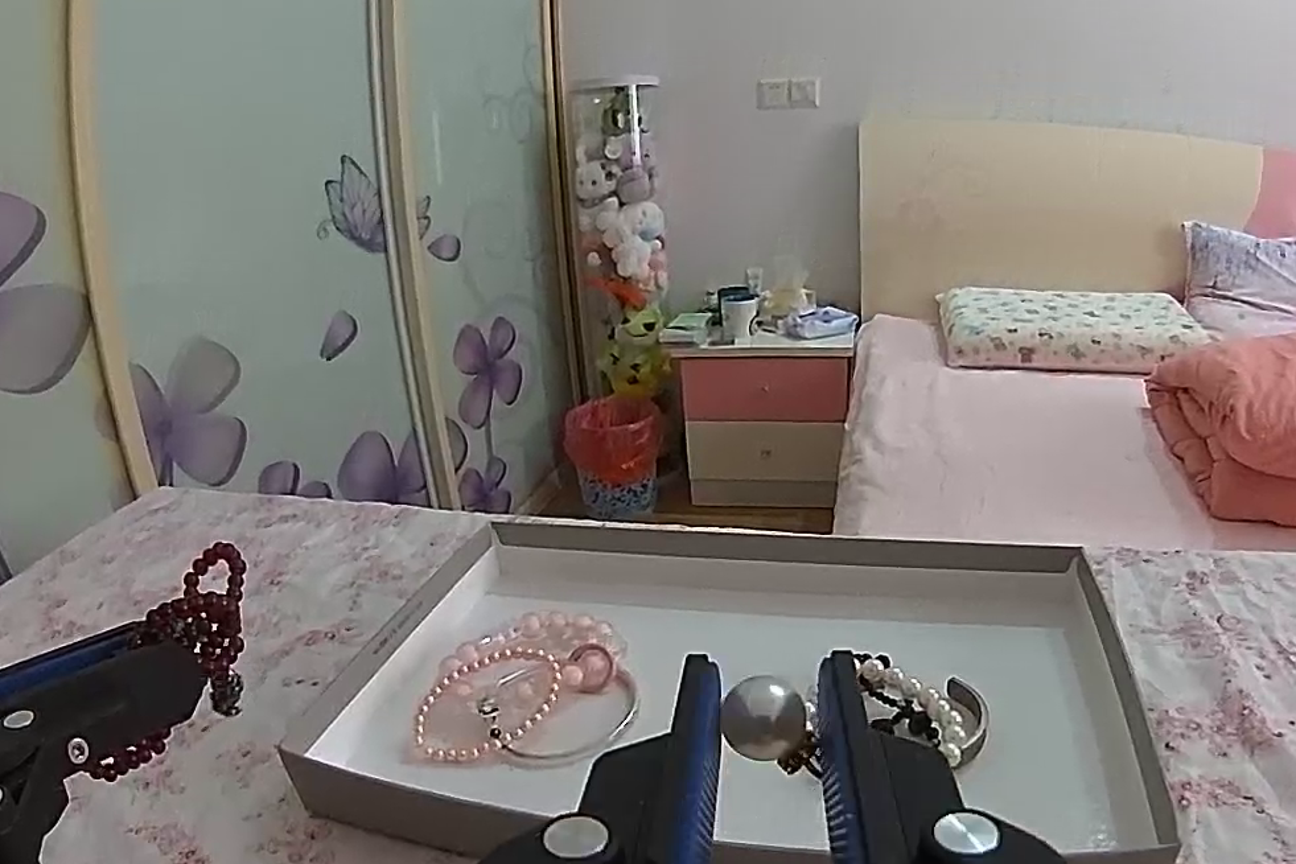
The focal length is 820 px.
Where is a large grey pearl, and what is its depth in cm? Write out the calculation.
Position in the image: (766, 718)
Edges: (764, 675), (764, 761)
Size in the image = 761 − 675 = 86 px
Physical size ≈ 1.3 cm
Distance from the camera = focal length × physical size / size in the image = 820 × 1.3 / 86 = 12.4 cm
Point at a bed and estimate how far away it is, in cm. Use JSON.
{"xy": [1037, 449], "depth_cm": 142.1}
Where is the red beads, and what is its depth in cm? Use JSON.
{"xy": [212, 609], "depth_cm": 14.8}
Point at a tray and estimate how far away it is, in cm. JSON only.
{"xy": [905, 596], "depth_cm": 41.6}
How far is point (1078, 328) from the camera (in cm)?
180.4
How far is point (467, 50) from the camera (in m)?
1.699
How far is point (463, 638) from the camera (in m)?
0.396
